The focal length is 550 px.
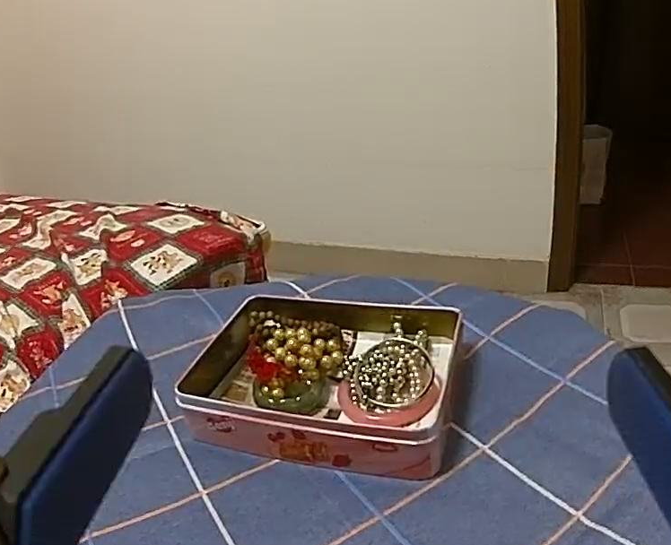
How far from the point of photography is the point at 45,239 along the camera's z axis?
2.612 ft

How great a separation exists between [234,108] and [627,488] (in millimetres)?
1585

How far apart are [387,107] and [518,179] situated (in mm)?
428

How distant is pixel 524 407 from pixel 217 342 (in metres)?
0.255

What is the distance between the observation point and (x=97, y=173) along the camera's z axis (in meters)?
1.993

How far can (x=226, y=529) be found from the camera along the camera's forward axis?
1.104 ft

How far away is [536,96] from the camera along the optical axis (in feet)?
4.391

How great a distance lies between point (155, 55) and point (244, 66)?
1.131ft

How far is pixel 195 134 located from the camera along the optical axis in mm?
1754

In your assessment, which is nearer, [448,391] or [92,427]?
[92,427]

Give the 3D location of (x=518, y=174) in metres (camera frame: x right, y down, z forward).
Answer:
(0.514, -0.269, 1.466)

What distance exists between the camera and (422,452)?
0.343m

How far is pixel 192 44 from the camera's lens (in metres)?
1.594

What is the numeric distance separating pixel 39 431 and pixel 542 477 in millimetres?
333

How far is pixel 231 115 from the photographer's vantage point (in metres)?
1.670

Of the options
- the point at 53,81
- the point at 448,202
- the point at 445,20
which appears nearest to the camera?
the point at 445,20

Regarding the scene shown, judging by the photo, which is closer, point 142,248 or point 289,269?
point 142,248

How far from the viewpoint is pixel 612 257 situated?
5.619ft

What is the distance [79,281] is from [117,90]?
1.377m

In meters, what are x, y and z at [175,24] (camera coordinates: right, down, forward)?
(-0.527, -0.774, 1.578)

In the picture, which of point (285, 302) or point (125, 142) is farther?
point (125, 142)

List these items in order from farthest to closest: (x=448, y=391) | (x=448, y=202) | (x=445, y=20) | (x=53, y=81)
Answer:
(x=53, y=81), (x=448, y=202), (x=445, y=20), (x=448, y=391)

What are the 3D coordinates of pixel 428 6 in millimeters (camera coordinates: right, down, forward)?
(241, -698, 1316)
